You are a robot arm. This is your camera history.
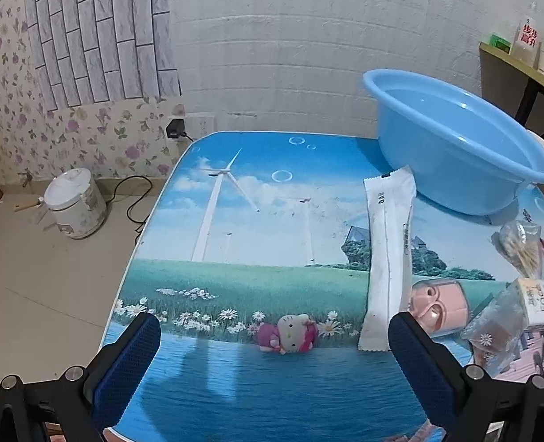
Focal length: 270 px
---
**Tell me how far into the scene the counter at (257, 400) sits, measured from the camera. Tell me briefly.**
Around 134 mm.

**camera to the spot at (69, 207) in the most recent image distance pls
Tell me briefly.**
Roughly 806 mm from the viewpoint.

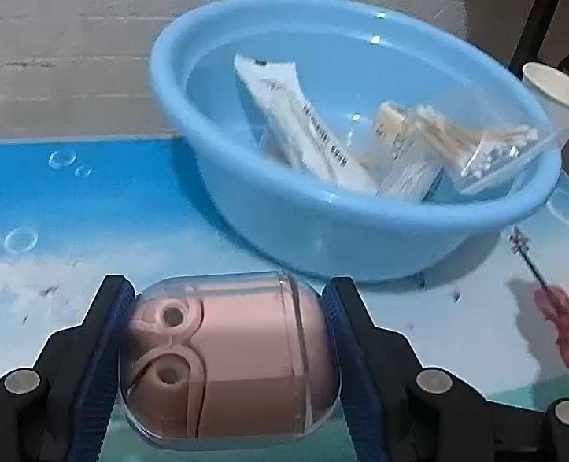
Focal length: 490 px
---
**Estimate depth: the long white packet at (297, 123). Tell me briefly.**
Roughly 299 mm.

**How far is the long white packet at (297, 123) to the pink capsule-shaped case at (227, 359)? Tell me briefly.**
roughly 225 mm

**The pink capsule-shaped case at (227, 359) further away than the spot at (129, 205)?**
No

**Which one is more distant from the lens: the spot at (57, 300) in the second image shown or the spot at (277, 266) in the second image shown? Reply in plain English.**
Looks like the spot at (277, 266) in the second image shown.

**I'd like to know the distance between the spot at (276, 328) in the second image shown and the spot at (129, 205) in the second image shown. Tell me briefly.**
Estimated: 228 mm.

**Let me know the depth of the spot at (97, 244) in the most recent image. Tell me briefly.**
Looks like 276 mm.

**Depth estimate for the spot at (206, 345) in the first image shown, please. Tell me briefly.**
I'd say 159 mm.

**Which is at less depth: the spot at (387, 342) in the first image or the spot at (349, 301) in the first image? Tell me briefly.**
Looks like the spot at (387, 342) in the first image.

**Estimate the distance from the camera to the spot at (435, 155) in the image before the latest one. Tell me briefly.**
Looks like 210 mm.

